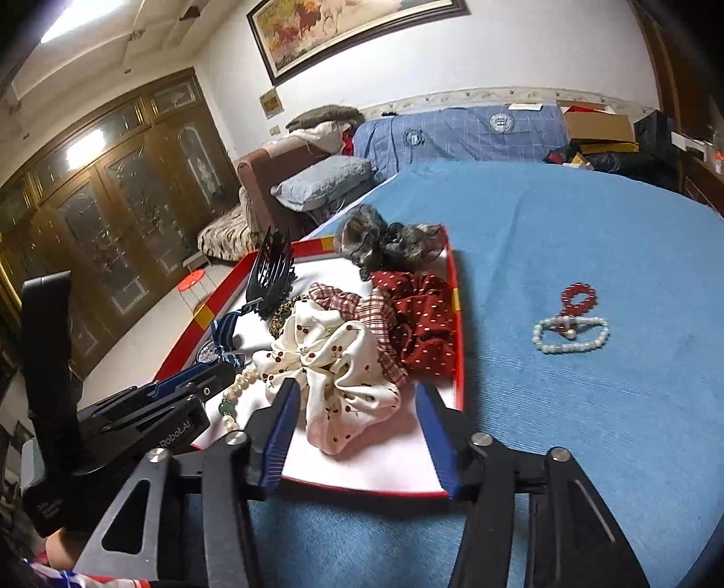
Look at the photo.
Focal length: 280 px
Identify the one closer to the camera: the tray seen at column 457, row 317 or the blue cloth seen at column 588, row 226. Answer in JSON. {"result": "tray"}
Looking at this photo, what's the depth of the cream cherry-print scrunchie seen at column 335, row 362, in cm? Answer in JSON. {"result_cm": 15.6}
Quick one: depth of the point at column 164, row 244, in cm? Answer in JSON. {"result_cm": 272.0}
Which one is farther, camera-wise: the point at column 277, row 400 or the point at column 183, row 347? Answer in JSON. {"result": "point at column 183, row 347"}
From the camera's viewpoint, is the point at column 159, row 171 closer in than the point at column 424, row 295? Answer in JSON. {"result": false}
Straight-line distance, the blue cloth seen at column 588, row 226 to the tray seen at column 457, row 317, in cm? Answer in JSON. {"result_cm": 27.0}
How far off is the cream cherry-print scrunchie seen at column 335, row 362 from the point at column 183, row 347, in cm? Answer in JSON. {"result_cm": 19.5}
